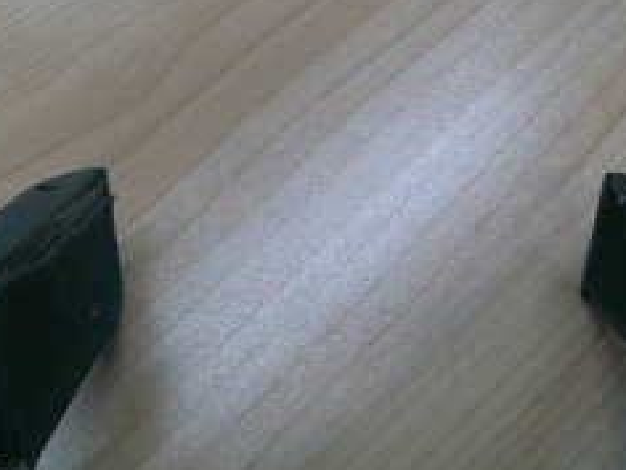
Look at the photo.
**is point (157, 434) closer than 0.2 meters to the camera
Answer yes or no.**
yes

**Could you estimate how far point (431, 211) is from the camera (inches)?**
4.3 inches

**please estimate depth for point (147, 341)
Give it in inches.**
3.9 inches

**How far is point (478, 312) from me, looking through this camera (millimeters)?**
103 millimeters

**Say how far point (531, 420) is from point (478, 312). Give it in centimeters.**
2.0 centimeters

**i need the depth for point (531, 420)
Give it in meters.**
0.096 meters

